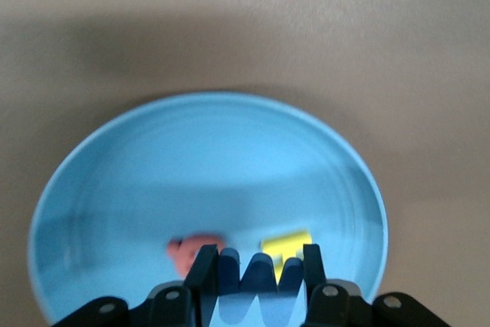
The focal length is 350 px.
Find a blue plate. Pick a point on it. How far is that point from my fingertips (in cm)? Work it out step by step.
Where the fingertips would meet: at (260, 261), depth ≈ 16.4 cm
Blue plate: at (243, 168), depth ≈ 20.3 cm
Forward = object depth - fingertip depth = 20.3 - 16.4 = 3.9 cm
Right of the fingertips ≈ -1.2 cm
Down from the fingertips ≈ -3.9 cm
Straight-line distance = sqrt(forward^2 + right^2 + down^2) = sqrt(3.9^2 + (-1.2)^2 + (-3.9)^2) = 5.6 cm
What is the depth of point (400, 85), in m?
0.209
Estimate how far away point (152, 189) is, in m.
0.199
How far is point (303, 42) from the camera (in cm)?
19.4
